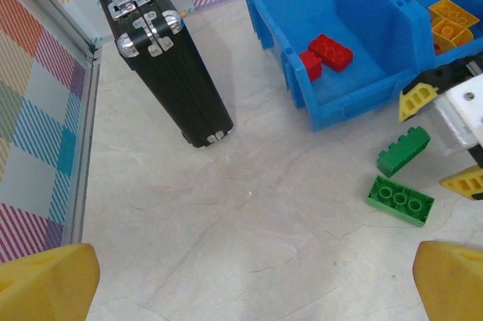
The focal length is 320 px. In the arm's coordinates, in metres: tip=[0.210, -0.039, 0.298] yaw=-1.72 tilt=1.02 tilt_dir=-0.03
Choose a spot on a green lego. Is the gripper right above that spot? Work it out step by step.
Green lego: pixel (391, 197)
Where the gripper would land: (308, 311)
Offset right in the picture ≈ 0.107 m
Offset up in the picture ≈ 0.112 m
Picture right, in the arm's axes = (cos(yaw), sin(yaw)) = (cos(-1.72), sin(-1.72)) = (-0.149, -0.989)
Picture up, in the arm's axes = (-sin(yaw), cos(yaw)) = (0.989, -0.149)
Move = offset right × picture right + offset up × picture up = 0.107 × (-0.149, -0.989) + 0.112 × (0.989, -0.149) = (0.095, -0.123) m
Goal = tip + move = (0.210, -0.039) + (0.095, -0.123) = (0.305, -0.162) m
Length of the move = √(0.095² + (-0.123)²) = 0.155 m
Lined up (within 0.02 m)? 0.155 ≥ 0.02, so no
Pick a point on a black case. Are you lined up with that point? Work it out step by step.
Black case: pixel (153, 38)
Where the gripper would land: (308, 311)
Offset right in the picture ≈ -0.106 m
Offset up in the picture ≈ 0.208 m
Picture right, in the arm's axes = (cos(yaw), sin(yaw)) = (cos(-1.72), sin(-1.72)) = (-0.149, -0.989)
Picture up, in the arm's axes = (-sin(yaw), cos(yaw)) = (0.989, -0.149)
Move = offset right × picture right + offset up × picture up = -0.106 × (-0.149, -0.989) + 0.208 × (0.989, -0.149) = (0.222, 0.074) m
Goal = tip + move = (0.210, -0.039) + (0.222, 0.074) = (0.432, 0.035) m
Length of the move = √(0.222² + 0.074²) = 0.234 m
Lined up (within 0.02 m)? 0.234 ≥ 0.02, so no
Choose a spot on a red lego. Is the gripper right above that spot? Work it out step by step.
Red lego: pixel (334, 55)
Where the gripper would land: (308, 311)
Offset right in the picture ≈ 0.074 m
Offset up in the picture ≈ 0.332 m
Picture right, in the arm's axes = (cos(yaw), sin(yaw)) = (cos(-1.72), sin(-1.72)) = (-0.149, -0.989)
Picture up, in the arm's axes = (-sin(yaw), cos(yaw)) = (0.989, -0.149)
Move = offset right × picture right + offset up × picture up = 0.074 × (-0.149, -0.989) + 0.332 × (0.989, -0.149) = (0.317, -0.123) m
Goal = tip + move = (0.210, -0.039) + (0.317, -0.123) = (0.527, -0.162) m
Length of the move = √(0.317² + (-0.123)²) = 0.340 m
Lined up (within 0.02 m)? 0.340 ≥ 0.02, so no
